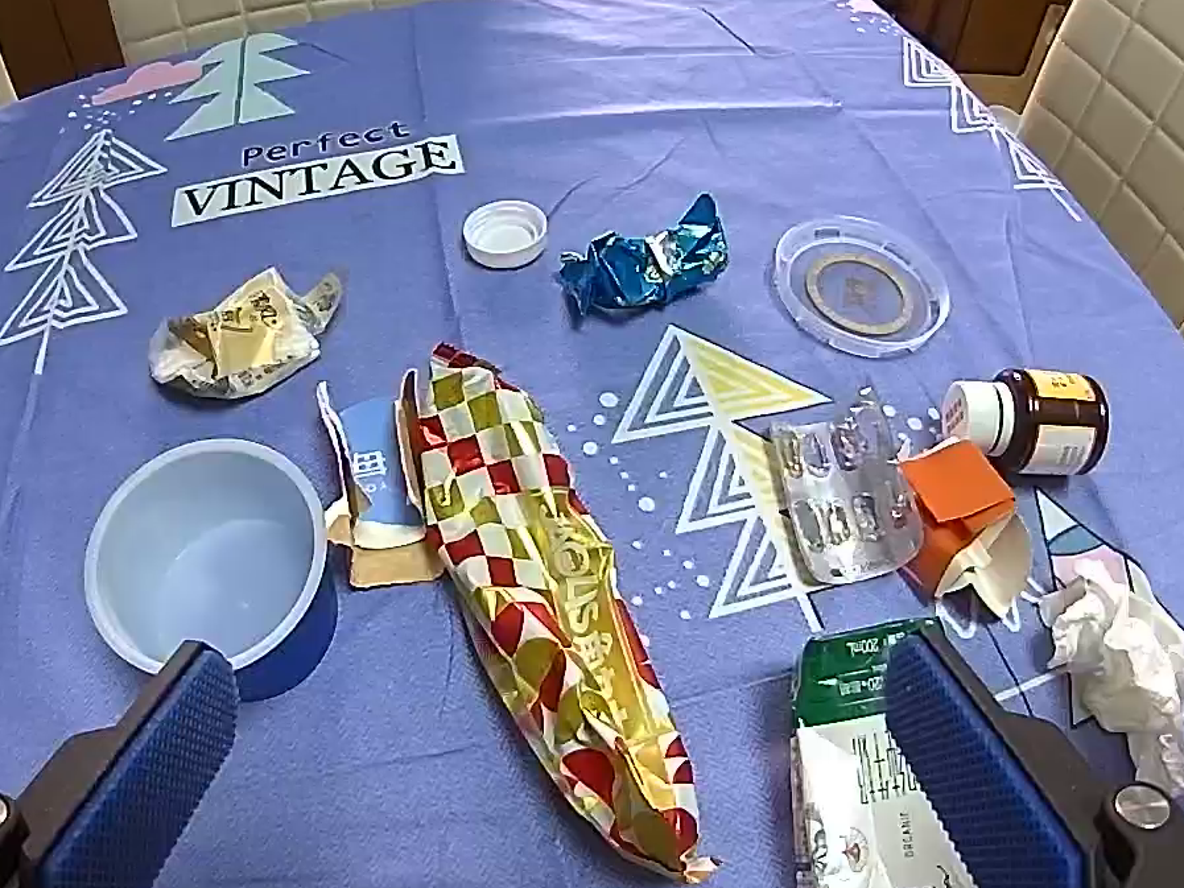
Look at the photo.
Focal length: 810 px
Prompt: With respect to the white-and-green carton at (865, 835), is the blue bowl at (211, 565) on the right or the left as seen in the photo?
Response: Left.

Prompt: Does the white-and-green carton at (865, 835) need to move down or up in the image so that it reaches the blue bowl at (211, 565)?
Response: Up.

Prompt: Would getting the white-and-green carton at (865, 835) to the white cap at (504, 235) involve moving it closer to the camera or farther from the camera?
Response: Farther.

